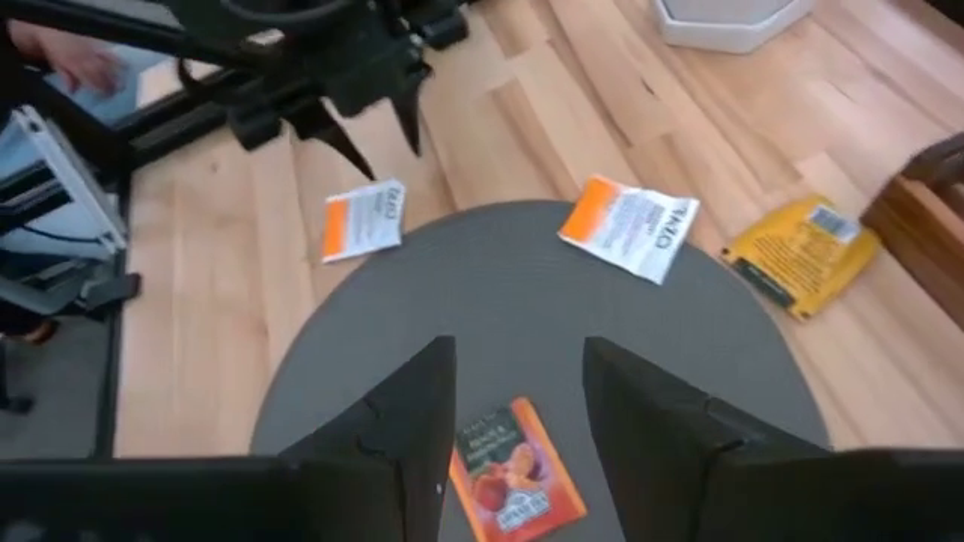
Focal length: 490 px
The brown wooden tray near x=915, y=213 left of the gripper?
A: No
B: Yes

A

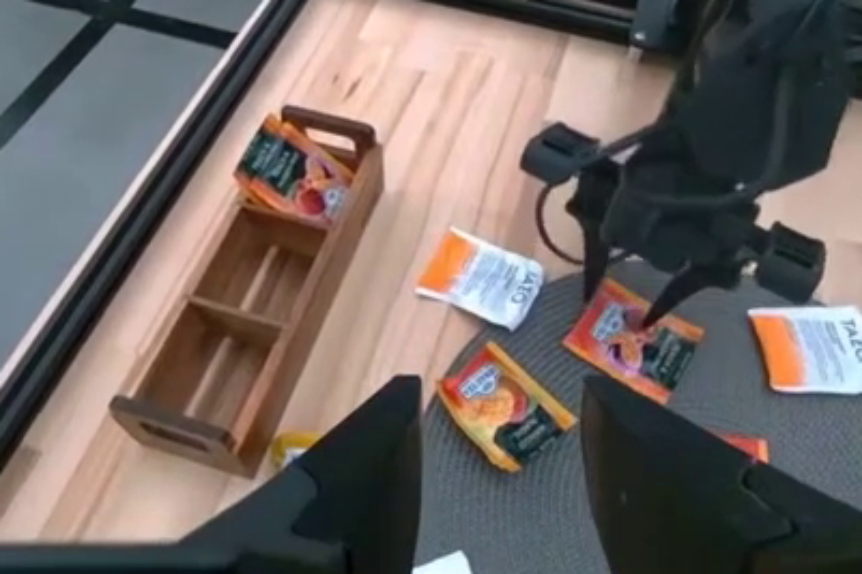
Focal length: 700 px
The orange tea sachet near x=510, y=415 left of the gripper?
A: Yes
B: No

B

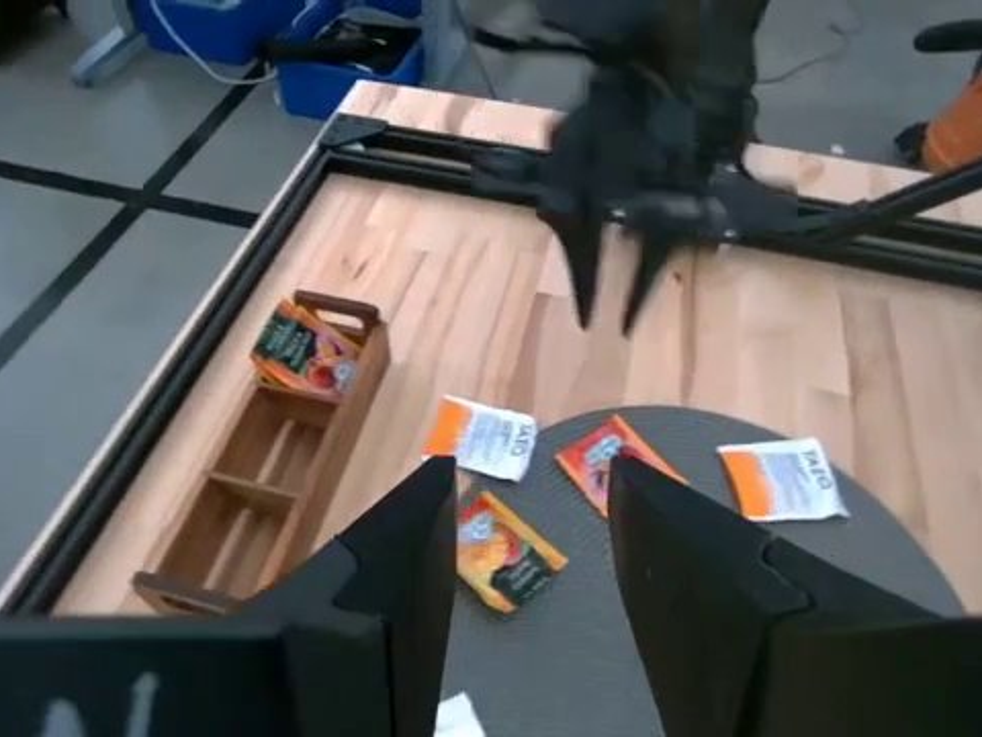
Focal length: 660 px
The wooden tray near x=250, y=529 left of the gripper?
A: Yes
B: No

A

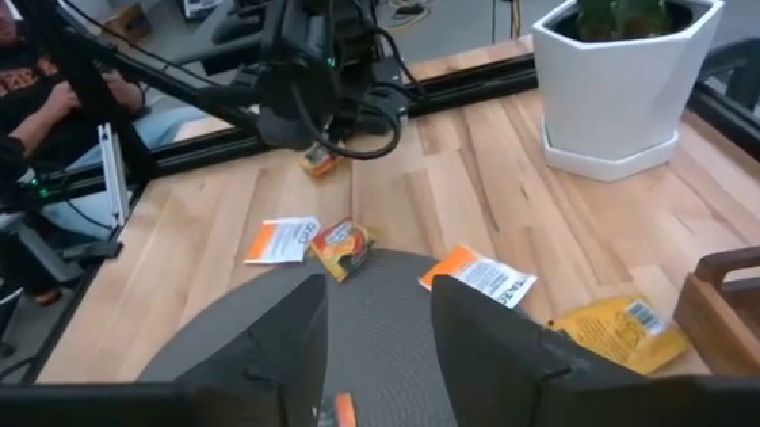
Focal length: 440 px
The wooden tray near x=726, y=315 left of the gripper?
A: Yes
B: No

B

